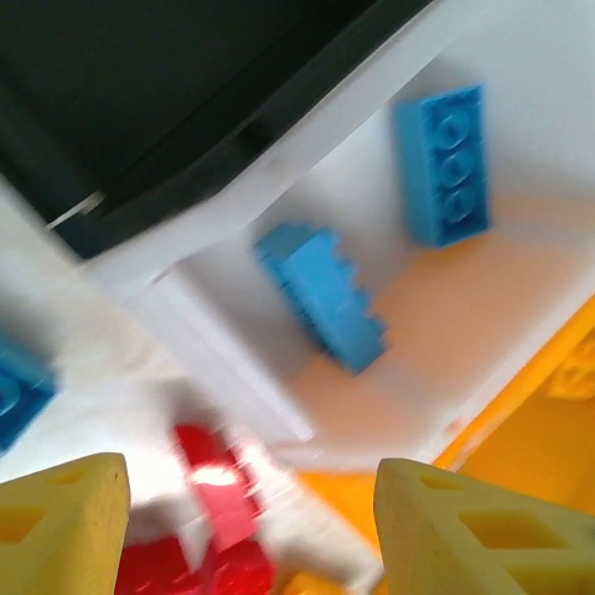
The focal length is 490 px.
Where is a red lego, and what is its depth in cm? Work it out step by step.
Location: (221, 486)
Endpoints: (194, 427), (243, 541)
Size in the image = √((243 - 194)² + (541 - 427)²) = 124 px
Physical size ≈ 5.3 cm
Depth = focal length · physical size / size in the image = 490 · 5.3 / 124 = 20.9 cm
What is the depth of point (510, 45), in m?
0.182
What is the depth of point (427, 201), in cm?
21.3
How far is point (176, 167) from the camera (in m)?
0.125
